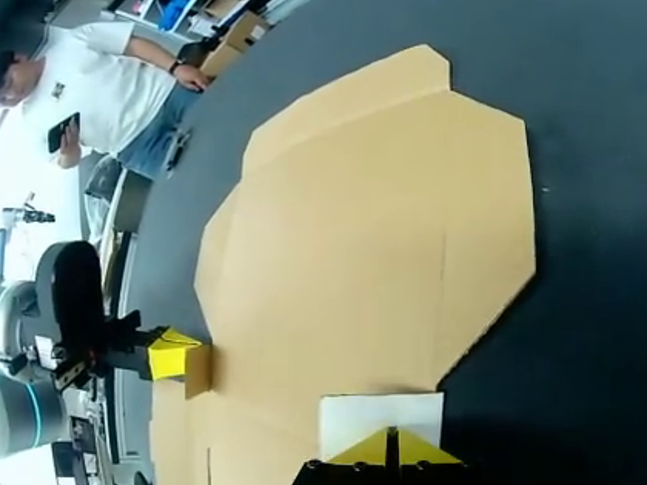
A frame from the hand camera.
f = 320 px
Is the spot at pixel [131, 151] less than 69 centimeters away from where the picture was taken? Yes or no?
no
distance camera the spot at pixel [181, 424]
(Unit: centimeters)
Close to 24.3 centimeters.
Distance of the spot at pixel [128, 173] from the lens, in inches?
Estimated at 62.4 inches.
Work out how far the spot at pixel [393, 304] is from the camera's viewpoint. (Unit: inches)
5.0 inches, roughly.
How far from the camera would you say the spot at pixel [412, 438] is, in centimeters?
It's roughly 8.6 centimeters from the lens.
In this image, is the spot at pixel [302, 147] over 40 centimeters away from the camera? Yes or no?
no
